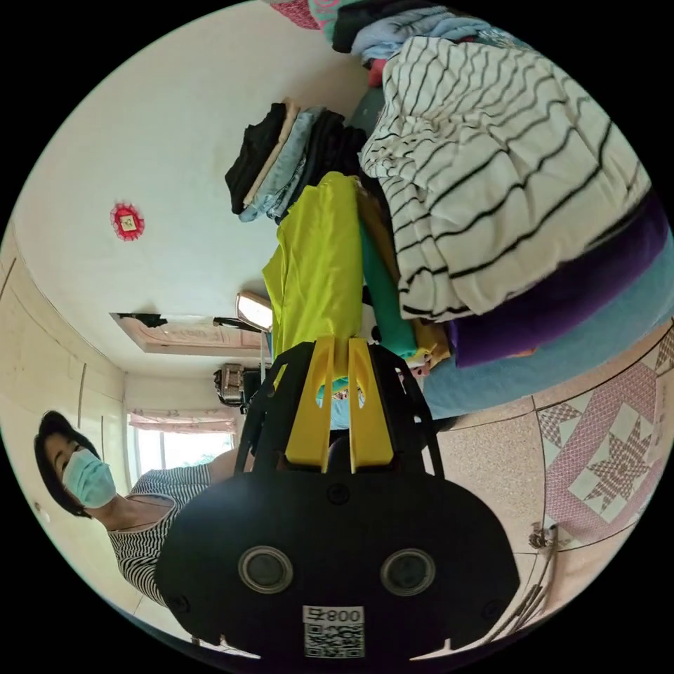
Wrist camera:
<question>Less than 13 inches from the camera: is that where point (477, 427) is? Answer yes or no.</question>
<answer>No</answer>
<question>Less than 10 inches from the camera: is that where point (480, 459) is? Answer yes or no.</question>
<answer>No</answer>
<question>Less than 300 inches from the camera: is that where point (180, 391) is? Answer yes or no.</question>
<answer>Yes</answer>
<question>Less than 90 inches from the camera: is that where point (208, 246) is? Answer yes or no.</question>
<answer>Yes</answer>
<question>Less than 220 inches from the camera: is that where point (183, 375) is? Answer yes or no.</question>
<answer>Yes</answer>
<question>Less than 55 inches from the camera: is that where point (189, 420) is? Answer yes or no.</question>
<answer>No</answer>
